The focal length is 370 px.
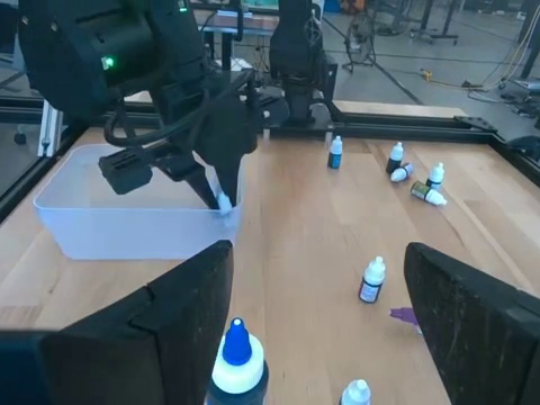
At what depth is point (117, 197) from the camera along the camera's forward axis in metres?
0.444

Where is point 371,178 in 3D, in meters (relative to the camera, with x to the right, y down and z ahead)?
(0.151, -0.036, 0.529)

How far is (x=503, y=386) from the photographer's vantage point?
0.062 meters

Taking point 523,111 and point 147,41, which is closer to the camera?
point 147,41

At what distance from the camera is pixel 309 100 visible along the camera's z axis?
2.023 ft

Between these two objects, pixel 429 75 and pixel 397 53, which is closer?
pixel 429 75

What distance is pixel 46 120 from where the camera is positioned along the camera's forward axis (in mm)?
532

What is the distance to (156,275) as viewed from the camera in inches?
14.01

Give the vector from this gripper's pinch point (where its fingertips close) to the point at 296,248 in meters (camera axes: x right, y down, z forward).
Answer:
(0.014, 0.032, 0.289)

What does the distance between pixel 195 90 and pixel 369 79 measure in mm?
3663

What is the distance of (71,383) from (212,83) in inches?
11.53

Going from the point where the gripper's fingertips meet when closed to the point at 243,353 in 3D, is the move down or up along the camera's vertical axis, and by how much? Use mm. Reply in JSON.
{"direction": "down", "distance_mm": 56}

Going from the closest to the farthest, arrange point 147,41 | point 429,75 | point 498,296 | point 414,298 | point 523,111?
1. point 498,296
2. point 414,298
3. point 147,41
4. point 523,111
5. point 429,75

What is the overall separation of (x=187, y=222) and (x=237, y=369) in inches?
7.15

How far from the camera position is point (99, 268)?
14.14 inches

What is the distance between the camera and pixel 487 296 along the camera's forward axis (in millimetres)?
68

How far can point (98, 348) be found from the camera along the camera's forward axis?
0.154 ft

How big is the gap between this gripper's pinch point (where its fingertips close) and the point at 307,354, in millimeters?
213

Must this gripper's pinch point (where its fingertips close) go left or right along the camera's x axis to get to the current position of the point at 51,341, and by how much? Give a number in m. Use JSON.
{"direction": "left", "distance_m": 0.040}

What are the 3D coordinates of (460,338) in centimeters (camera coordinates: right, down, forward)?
(4.1, 2.9, 7.5)

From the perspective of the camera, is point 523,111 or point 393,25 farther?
point 393,25

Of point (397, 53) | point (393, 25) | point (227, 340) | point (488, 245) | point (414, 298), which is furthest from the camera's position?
point (393, 25)

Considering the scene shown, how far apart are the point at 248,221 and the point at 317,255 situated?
95 mm

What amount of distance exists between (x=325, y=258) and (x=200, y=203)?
0.170 m

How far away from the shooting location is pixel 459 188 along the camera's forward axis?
51.8cm

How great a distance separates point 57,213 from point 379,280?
0.288 metres

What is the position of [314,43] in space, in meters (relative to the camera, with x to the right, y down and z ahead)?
(0.067, -0.239, 0.538)
